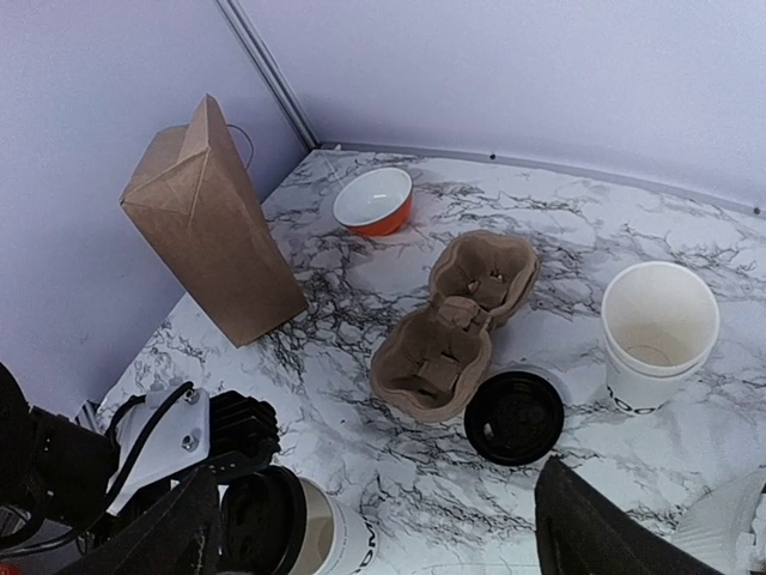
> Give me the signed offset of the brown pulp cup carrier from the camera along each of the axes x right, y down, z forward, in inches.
(2.4, 3.1, 16.3)
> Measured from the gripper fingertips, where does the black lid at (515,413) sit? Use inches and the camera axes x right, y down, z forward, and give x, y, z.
(5.1, 2.7, 10.3)
